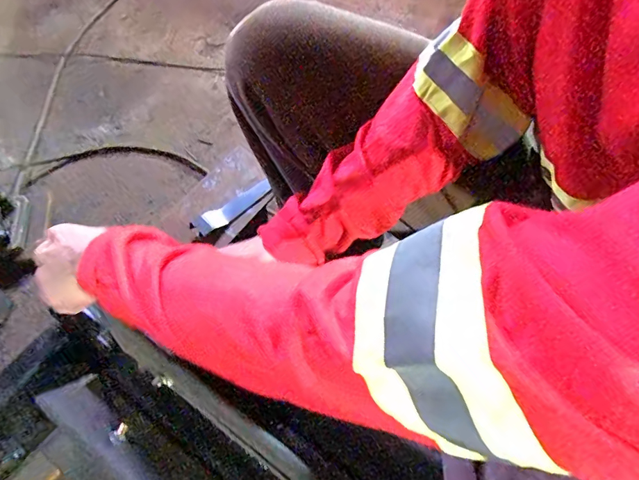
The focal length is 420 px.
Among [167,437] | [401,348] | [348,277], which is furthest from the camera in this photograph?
[167,437]

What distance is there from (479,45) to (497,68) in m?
0.021

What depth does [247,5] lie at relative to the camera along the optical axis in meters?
1.501

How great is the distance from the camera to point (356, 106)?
47.3 cm

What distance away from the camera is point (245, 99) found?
43.5cm

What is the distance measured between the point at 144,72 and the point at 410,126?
3.075ft

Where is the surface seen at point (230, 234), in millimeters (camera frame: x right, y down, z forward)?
(-119, -7, 555)

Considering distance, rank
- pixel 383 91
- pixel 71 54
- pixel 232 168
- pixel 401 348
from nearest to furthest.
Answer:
pixel 401 348 → pixel 383 91 → pixel 232 168 → pixel 71 54

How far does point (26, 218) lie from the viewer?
29.47 inches

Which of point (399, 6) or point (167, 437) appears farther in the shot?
point (399, 6)

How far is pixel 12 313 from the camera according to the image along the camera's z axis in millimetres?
688

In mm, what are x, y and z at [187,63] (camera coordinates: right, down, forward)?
(-348, -464, 1084)

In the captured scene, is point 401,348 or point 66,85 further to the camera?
point 66,85

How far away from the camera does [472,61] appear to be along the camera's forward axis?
314mm

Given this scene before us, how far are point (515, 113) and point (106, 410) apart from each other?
1.371 ft

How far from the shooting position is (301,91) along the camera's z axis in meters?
0.454

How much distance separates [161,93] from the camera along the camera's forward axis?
101.3cm

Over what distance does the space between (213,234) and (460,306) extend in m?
0.446

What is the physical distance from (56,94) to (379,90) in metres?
0.896

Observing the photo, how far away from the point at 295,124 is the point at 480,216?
13.12 inches

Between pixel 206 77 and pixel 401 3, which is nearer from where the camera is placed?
pixel 206 77

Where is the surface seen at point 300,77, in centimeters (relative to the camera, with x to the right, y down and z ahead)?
(-2.1, -17.3, 44.8)

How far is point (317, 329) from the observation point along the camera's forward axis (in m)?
0.178
